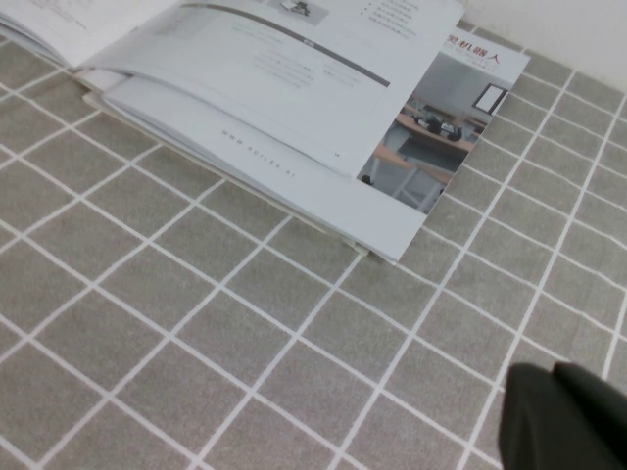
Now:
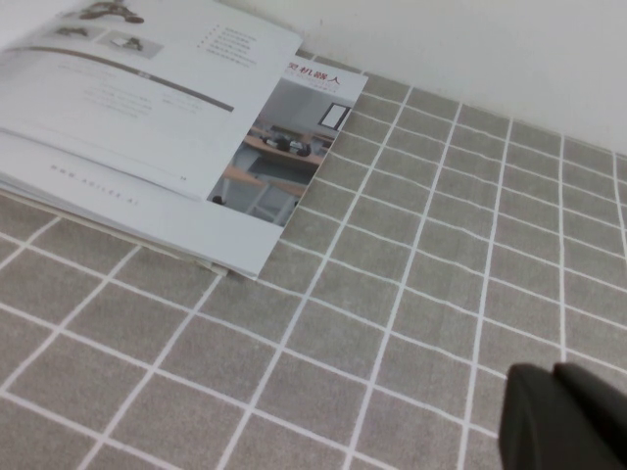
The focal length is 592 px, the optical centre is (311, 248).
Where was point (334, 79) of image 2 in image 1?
[494, 57]
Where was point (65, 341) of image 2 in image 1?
[224, 297]
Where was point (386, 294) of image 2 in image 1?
[521, 296]
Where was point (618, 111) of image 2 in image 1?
out of view
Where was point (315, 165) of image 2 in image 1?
[465, 152]
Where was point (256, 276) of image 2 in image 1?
[395, 261]
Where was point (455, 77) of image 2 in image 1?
[624, 66]
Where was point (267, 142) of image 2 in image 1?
[419, 122]
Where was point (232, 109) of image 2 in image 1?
[388, 84]
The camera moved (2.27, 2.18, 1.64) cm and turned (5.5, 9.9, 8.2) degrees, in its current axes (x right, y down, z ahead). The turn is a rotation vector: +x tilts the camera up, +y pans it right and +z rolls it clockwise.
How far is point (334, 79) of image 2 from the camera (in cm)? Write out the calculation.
Match in image 1: (494, 57)
Lens distortion: small
With the camera's turn undone = (494, 57) rotated by (-5.5, -9.9, -8.2) degrees = (360, 108)
Parallax in y = 108 − 79 = 29 px
Pixels from centre = 108 − 248 = -140 px
Depth = (focal length × move down − pixels from centre × move ahead) ÷ parallax = (592 × 2.18 − (-140) × 1.64) ÷ 29 = (1290.56 − (-229.6)) ÷ 29 = 1520.16 ÷ 29 = 52.4 cm
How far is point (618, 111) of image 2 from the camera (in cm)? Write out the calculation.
Match in image 1: out of view, so can't triangulate
Depth ≈ 52.6 cm
